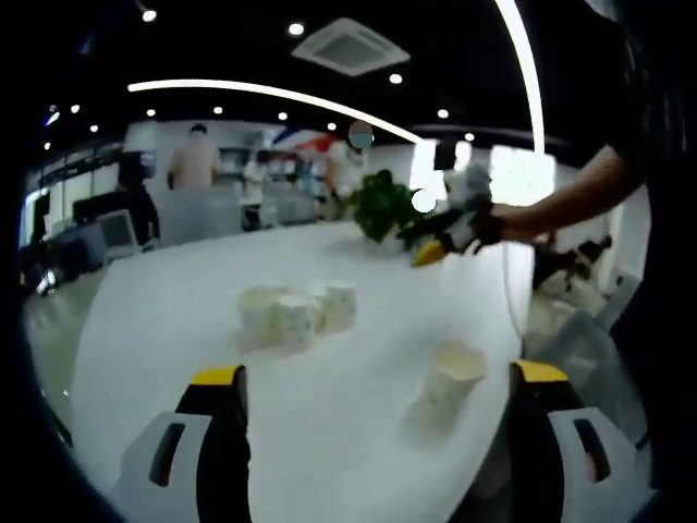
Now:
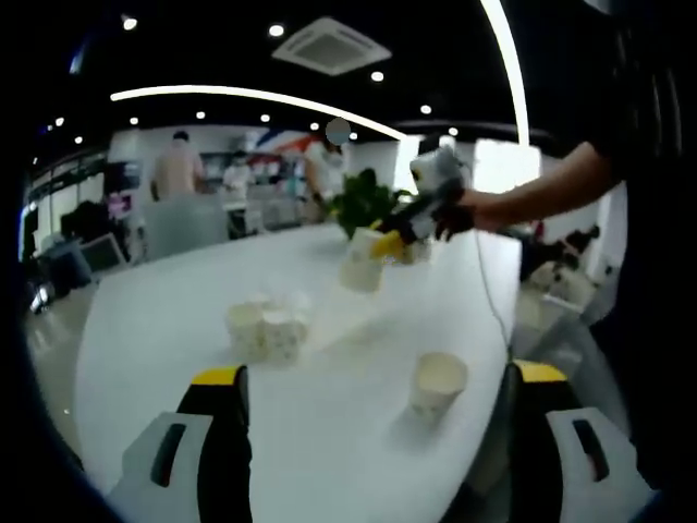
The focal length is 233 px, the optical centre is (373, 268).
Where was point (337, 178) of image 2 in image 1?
[356, 177]
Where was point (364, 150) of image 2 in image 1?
[380, 152]
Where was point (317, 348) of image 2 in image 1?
[331, 336]
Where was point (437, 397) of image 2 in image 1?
[454, 385]
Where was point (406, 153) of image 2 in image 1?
[422, 156]
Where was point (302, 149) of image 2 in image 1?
[321, 149]
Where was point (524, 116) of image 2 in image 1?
[540, 122]
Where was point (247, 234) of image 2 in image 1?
[262, 228]
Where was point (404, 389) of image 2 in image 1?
[418, 380]
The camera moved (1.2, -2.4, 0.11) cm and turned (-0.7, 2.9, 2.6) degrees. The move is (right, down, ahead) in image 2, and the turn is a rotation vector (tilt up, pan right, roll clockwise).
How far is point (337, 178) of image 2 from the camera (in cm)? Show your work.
In image 1: (356, 177)
Lens distortion: small
With the camera's turn undone = (356, 177) rotated by (0.7, -2.9, -2.6) degrees = (340, 174)
Parallax in y = 174 - 178 = -4 px, too small to triangulate
Estimated depth ≈ 166.6 cm
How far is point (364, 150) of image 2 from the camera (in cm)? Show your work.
In image 1: (380, 152)
Lens distortion: too large to triangulate
Estimated depth ≈ 581.9 cm
